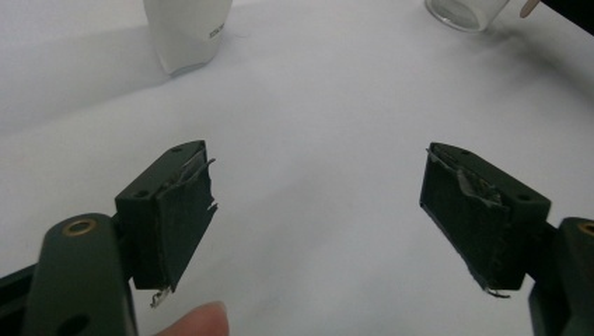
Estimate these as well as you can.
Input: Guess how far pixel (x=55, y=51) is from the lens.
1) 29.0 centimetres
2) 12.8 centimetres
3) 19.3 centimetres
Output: 3)
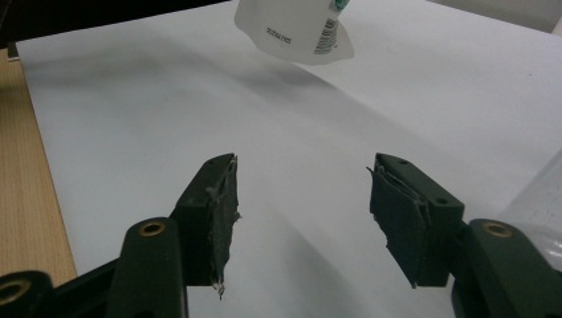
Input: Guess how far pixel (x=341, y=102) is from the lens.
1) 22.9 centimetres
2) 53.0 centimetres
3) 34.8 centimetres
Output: 1)
